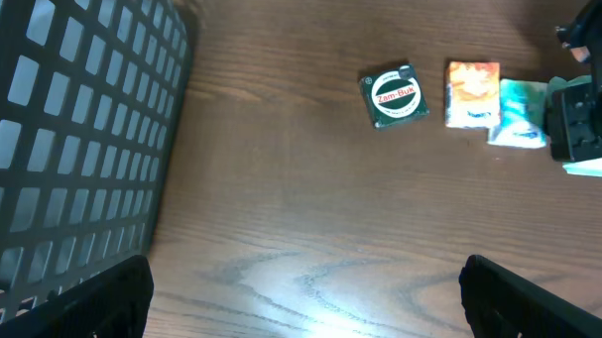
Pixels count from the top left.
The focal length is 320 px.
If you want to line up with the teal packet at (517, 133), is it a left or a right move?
right
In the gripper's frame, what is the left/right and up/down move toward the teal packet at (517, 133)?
right by 23.9 cm, down by 5.7 cm
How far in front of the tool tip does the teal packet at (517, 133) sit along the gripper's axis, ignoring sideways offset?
about 26.3 cm
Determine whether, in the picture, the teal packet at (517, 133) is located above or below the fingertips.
above
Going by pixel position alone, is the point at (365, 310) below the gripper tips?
yes
